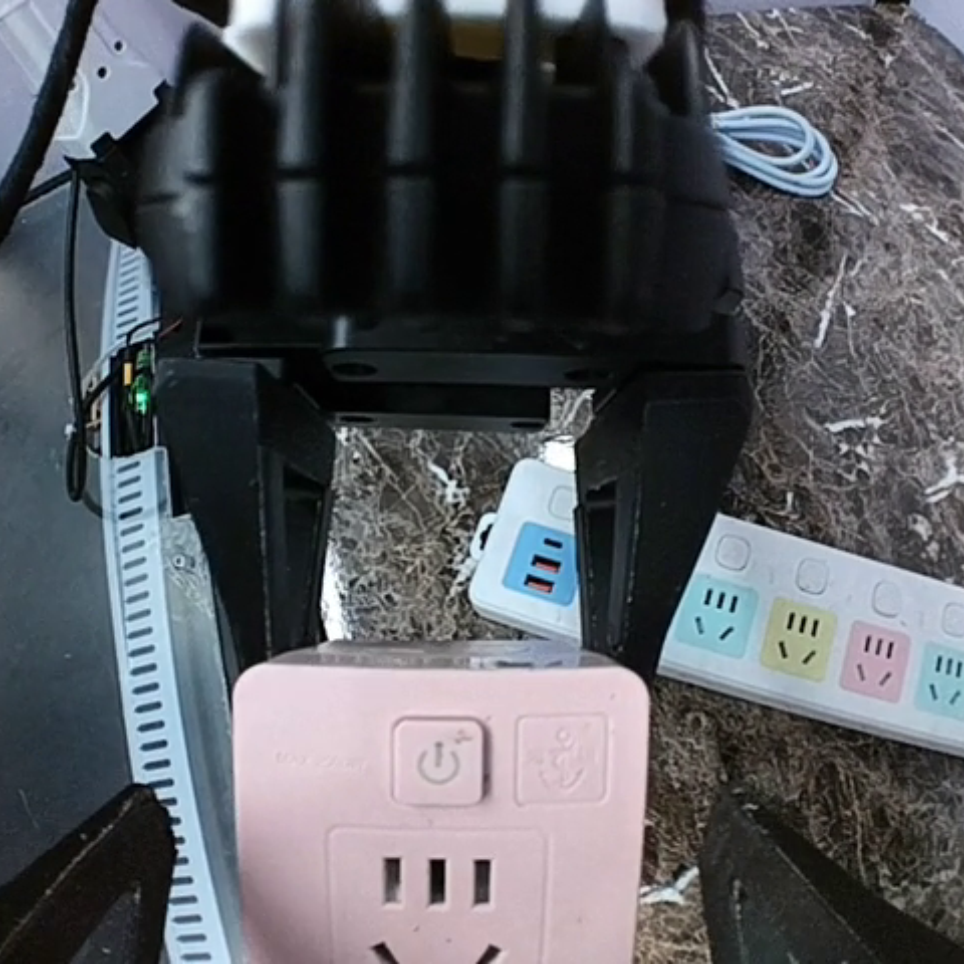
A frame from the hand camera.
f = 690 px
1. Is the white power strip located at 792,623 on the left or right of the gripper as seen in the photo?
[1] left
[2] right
[2]
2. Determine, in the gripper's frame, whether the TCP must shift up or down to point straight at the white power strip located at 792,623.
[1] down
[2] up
[1]
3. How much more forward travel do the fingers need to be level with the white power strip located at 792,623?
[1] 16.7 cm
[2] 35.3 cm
[1]
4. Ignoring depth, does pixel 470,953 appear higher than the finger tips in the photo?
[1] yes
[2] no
[2]
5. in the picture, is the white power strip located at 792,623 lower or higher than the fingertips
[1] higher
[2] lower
[1]
